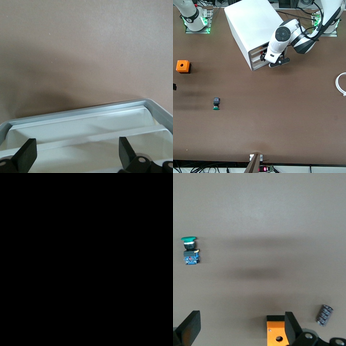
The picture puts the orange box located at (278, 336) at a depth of 435 mm.
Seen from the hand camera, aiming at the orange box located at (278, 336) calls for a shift down.
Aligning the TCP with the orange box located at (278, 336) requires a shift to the right.
